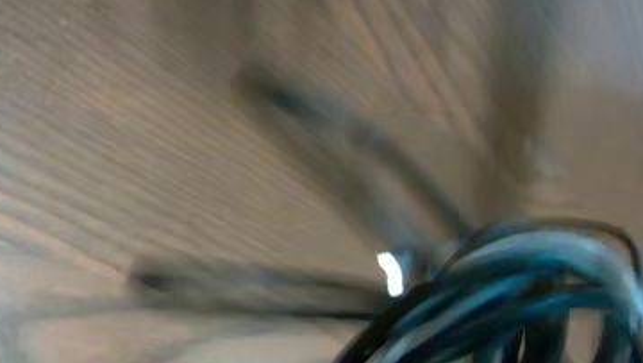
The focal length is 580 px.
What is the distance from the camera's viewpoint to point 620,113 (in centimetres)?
67.6

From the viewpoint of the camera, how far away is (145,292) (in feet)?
0.981

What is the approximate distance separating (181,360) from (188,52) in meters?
0.178

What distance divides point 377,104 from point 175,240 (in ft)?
0.529

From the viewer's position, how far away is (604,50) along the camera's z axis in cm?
59.5

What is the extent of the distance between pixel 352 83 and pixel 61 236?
0.639 ft

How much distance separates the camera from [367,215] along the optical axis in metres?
0.415

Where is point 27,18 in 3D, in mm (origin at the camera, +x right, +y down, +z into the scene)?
(-117, -65, 218)

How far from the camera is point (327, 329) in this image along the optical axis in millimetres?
426

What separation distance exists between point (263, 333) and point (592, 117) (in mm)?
428

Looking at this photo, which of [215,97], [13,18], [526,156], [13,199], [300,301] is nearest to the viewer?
[13,18]

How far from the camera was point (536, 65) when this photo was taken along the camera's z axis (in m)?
0.515

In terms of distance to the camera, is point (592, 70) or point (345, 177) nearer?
point (345, 177)

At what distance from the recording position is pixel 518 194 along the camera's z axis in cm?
56.8

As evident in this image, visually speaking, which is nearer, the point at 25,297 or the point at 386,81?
the point at 25,297

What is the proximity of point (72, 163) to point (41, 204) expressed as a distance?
0.075ft

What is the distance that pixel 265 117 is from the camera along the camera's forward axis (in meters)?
0.322

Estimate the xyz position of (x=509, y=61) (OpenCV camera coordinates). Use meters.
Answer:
(0.145, -0.093, 0.483)

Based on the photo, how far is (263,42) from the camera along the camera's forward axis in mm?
305

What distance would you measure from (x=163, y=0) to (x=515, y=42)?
12.25 inches

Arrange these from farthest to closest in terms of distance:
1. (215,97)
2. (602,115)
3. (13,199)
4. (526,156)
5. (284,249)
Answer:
(602,115)
(526,156)
(284,249)
(215,97)
(13,199)

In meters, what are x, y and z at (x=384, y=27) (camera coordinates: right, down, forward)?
(0.037, -0.094, 0.368)
